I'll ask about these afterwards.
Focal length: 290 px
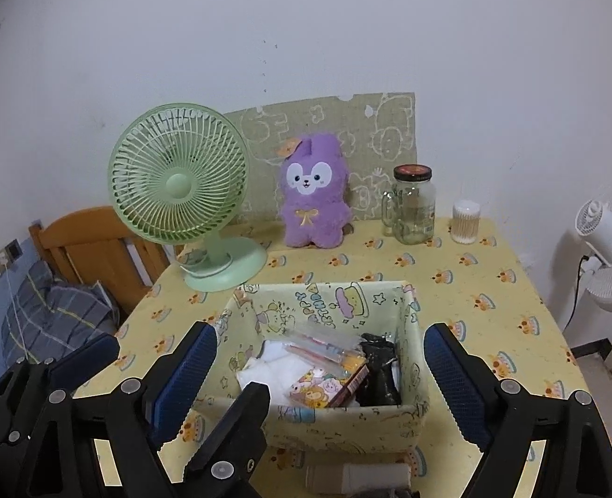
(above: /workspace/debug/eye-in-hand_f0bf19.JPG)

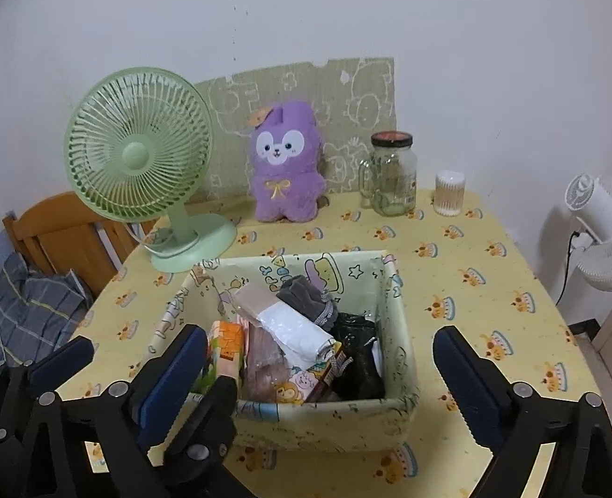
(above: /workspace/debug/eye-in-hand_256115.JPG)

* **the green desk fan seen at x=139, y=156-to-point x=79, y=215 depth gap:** 37 centimetres.
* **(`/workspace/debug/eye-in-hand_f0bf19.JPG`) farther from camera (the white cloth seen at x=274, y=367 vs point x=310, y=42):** Point x=310, y=42.
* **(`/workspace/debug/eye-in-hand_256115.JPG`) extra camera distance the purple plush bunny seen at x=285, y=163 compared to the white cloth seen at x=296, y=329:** 27 centimetres.
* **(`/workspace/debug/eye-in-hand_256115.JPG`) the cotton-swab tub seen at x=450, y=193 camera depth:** 46 centimetres.
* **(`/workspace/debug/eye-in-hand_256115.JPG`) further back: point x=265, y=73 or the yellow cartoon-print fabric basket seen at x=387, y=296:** Point x=265, y=73.
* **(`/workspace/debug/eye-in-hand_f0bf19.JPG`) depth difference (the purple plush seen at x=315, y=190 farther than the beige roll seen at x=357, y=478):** 34 centimetres.
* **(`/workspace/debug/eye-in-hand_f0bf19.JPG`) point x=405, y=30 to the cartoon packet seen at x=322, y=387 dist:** 60 centimetres.
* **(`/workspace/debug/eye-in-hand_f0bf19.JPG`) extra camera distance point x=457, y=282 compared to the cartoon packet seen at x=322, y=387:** 17 centimetres.
